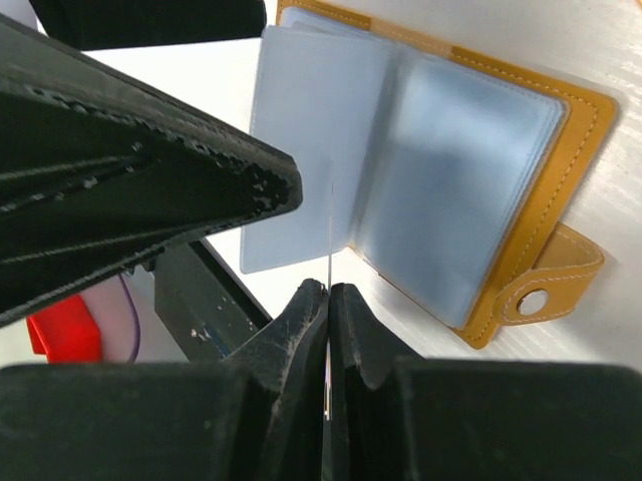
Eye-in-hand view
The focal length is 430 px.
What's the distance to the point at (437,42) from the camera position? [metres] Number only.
0.158
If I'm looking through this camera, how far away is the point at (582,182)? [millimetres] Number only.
135
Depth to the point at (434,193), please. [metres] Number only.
0.165
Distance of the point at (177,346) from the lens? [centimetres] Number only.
46.4
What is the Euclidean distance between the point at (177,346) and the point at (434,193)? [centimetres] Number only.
38.1
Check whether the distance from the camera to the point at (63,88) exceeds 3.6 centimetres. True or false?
True.
